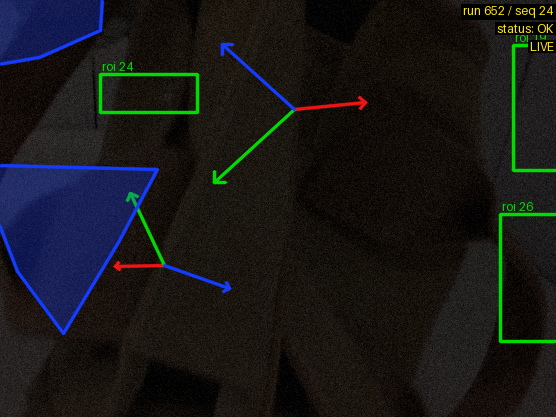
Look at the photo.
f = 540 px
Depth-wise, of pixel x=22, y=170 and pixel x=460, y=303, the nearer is pixel x=460, y=303.
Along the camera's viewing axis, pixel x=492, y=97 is 66.5 centimetres out.
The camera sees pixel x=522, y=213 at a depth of 68.3 centimetres.
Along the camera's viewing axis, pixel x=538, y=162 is 64.5 centimetres out.
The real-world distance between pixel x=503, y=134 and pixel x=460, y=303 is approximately 21.5 centimetres.
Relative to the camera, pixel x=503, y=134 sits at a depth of 65.5 centimetres.
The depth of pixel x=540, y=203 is 65.7 centimetres.
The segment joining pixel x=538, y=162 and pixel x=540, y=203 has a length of 5.1 centimetres.
